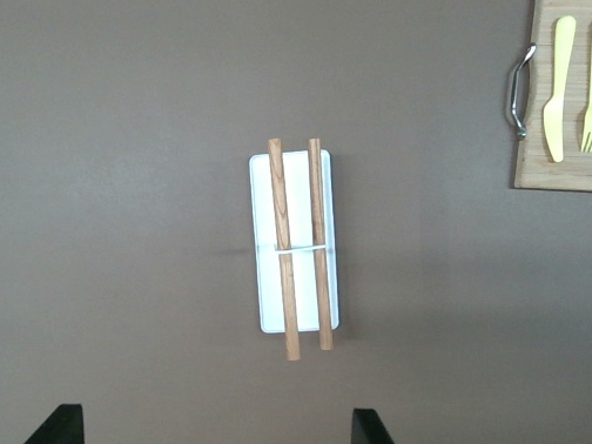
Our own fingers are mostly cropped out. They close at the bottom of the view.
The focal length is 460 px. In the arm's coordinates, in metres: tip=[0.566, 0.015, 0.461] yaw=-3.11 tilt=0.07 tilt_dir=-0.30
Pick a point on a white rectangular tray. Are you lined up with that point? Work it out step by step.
White rectangular tray: pixel (295, 241)
Spot straight below the gripper: (263, 286)
Offset right in the picture ≈ 0.042 m
Offset up in the picture ≈ 0.062 m
Picture right, in the arm's axes = (cos(yaw), sin(yaw)) = (cos(-3.11), sin(-3.11)) = (-1.000, -0.032)
Picture up, in the arm's axes = (-sin(yaw), cos(yaw)) = (0.032, -1.000)
Move = offset right × picture right + offset up × picture up = 0.042 × (-1.000, -0.032) + 0.062 × (0.032, -1.000) = (-0.040, -0.063) m
New position = tip + move = (0.566, 0.015) + (-0.040, -0.063) = (0.526, -0.048) m
Length of the move = √((-0.040)² + (-0.063)²) = 0.075 m
Lined up (within 0.02 m)? 0.075 ≥ 0.02, so no
